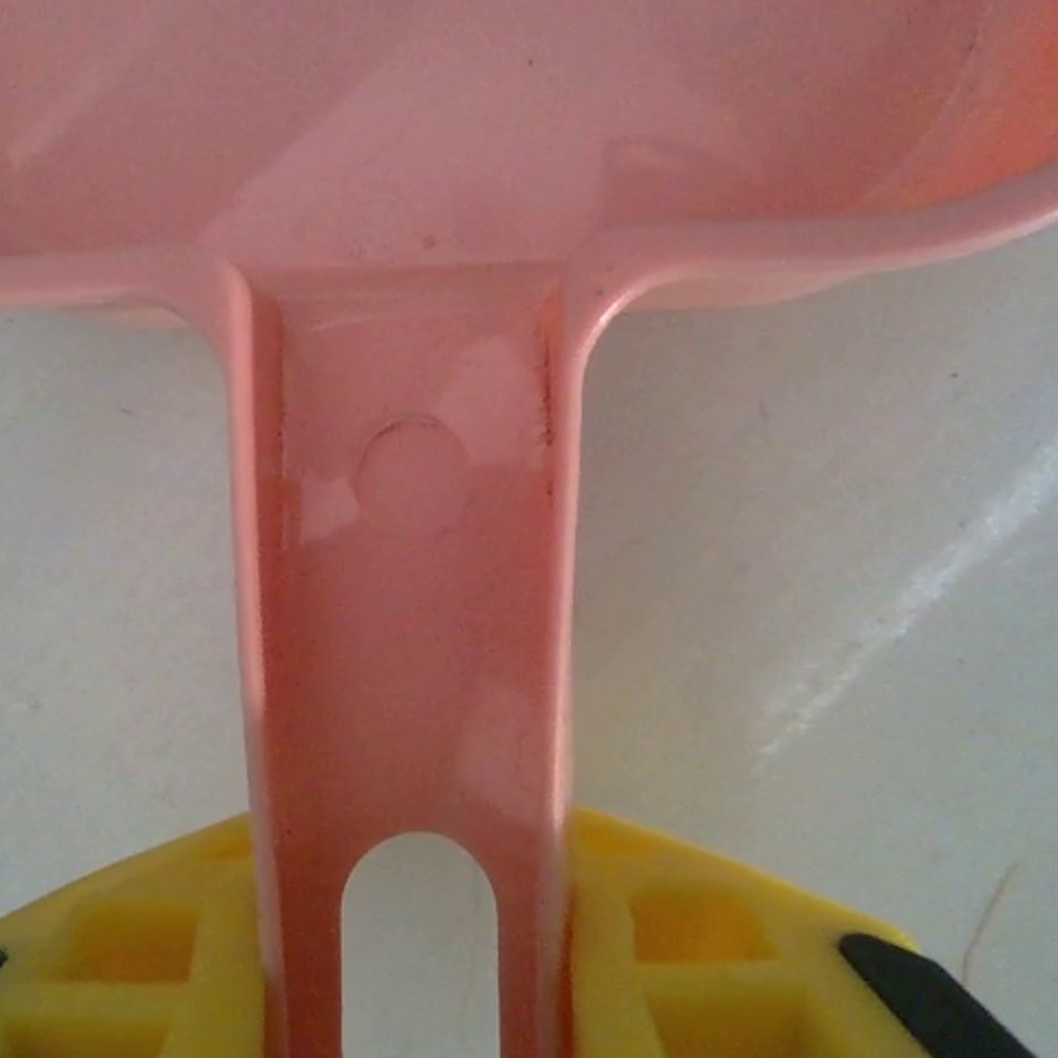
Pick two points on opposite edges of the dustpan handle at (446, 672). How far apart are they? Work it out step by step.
True size ≈ 2.6 cm
Edge pixels: (245, 672), (565, 672)
Size in pixels = 565 − 245 = 320 px
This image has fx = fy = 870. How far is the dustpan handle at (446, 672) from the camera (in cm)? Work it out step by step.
Distance from the camera = focal length × true size ÷ size in pixels = 870 × 2.6 ÷ 320 = 7.1 cm
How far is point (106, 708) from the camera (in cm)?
12.0
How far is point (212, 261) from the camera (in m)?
0.065
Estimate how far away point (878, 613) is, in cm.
10.3
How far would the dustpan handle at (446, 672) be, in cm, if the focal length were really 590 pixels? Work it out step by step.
Distance from the camera = focal length × true size ÷ size in pixels = 590 × 2.6 ÷ 320 = 4.8 cm
